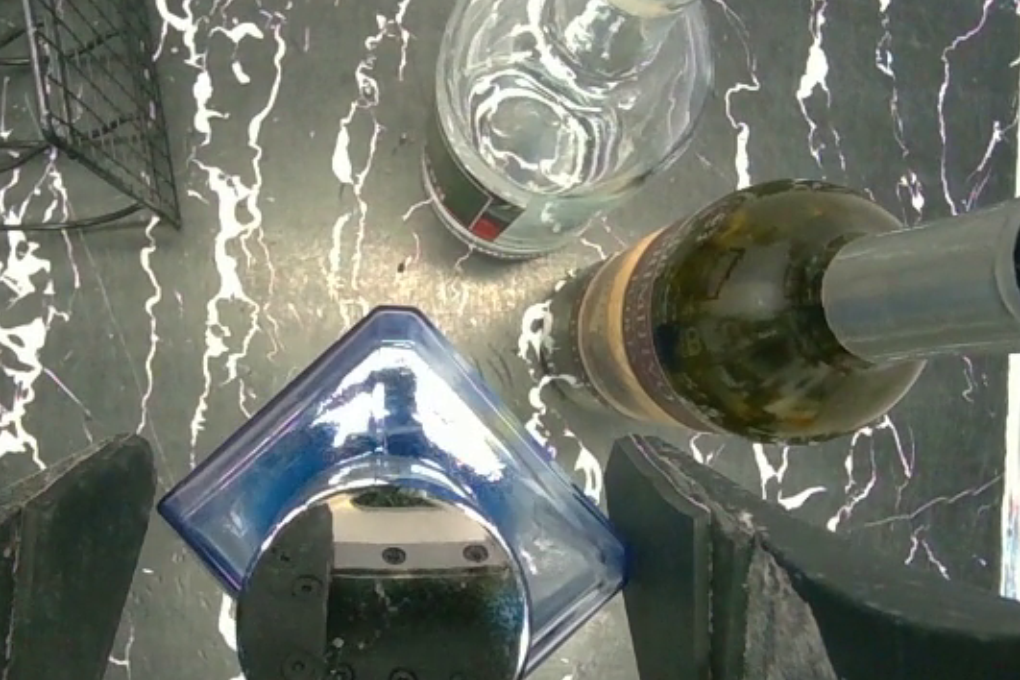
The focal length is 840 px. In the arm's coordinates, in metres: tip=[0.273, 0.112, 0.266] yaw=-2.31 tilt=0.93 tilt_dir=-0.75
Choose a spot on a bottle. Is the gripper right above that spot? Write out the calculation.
Bottle: pixel (573, 72)
Going straight down, the gripper lands at: (380, 452)
Gap right in the picture ~ 0.054 m
Gap up in the picture ~ 0.104 m
Picture right, in the arm's axes = (cos(yaw), sin(yaw)) = (cos(-2.31), sin(-2.31)) = (-0.674, -0.739)
Picture up, in the arm's axes = (-sin(yaw), cos(yaw)) = (0.739, -0.674)
Move = gap right * picture right + gap up * picture up = 0.054 * (-0.674, -0.739) + 0.104 * (0.739, -0.674) = (0.040, -0.110) m
Target = tip + move = (0.273, 0.112) + (0.040, -0.110) = (0.313, 0.002) m
Length of the move = sqrt(0.040**2 + (-0.110)**2) = 0.117 m
Lined up (within 0.02 m)? 0.117 >= 0.02, so no
